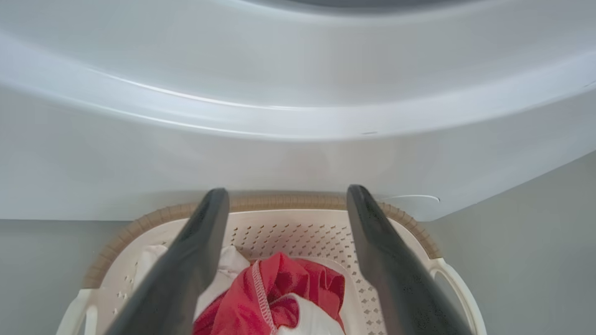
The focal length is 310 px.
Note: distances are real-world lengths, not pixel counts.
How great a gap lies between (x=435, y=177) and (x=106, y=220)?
0.357 m

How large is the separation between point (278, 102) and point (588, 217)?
79.6cm

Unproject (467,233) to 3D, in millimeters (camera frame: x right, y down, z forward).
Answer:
(288, 114, 534)

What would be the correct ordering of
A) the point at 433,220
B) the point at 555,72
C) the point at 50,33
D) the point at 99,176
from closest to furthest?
the point at 50,33, the point at 555,72, the point at 99,176, the point at 433,220

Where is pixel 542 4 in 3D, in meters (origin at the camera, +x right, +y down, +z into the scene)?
(0.120, -0.080, 0.142)

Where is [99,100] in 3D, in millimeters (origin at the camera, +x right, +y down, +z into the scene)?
(-114, -38, 170)

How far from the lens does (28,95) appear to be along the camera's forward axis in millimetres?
154

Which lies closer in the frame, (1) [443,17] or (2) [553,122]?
(1) [443,17]

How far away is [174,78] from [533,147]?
283 mm

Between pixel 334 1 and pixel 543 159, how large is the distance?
26.2 centimetres

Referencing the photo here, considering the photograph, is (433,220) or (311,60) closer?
(311,60)

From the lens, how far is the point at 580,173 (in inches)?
27.68

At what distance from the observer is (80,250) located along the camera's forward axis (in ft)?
1.183

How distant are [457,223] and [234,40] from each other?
1.700ft

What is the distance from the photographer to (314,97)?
195 millimetres

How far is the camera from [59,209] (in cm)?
30.3

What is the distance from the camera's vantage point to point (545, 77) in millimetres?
184

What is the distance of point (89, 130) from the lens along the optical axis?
18.4 centimetres

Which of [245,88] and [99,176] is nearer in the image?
[245,88]

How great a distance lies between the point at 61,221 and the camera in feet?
1.184

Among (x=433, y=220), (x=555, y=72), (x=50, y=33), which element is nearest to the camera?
(x=50, y=33)

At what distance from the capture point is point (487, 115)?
0.205m

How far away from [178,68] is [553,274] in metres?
0.697
